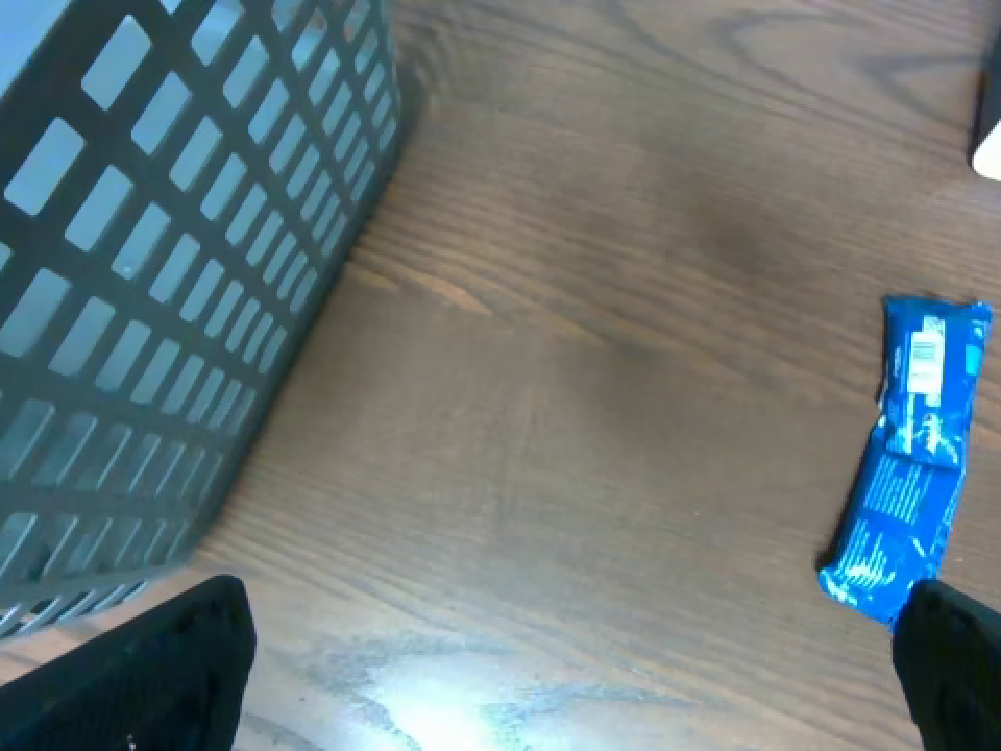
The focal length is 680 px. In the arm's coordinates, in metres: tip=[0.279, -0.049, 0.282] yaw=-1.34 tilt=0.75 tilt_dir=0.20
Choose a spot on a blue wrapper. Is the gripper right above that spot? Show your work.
Blue wrapper: pixel (914, 462)
Going straight down, the gripper lands at: (548, 587)
Offset right in the image ≈ 0.202 m
Offset up in the image ≈ 0.070 m
Image right, in the arm's axes = (cos(yaw), sin(yaw)) = (cos(-1.34), sin(-1.34)) = (0.229, -0.973)
Image up, in the arm's axes = (-sin(yaw), cos(yaw)) = (0.973, 0.229)
Move = offset right × image right + offset up × image up = 0.202 × (0.229, -0.973) + 0.070 × (0.973, 0.229) = (0.114, -0.181) m
New position = tip + move = (0.279, -0.049) + (0.114, -0.181) = (0.393, -0.230) m
Length of the move = √(0.114² + (-0.181)²) = 0.214 m
Lined up (within 0.02 m)? 0.214 ≥ 0.02, so no
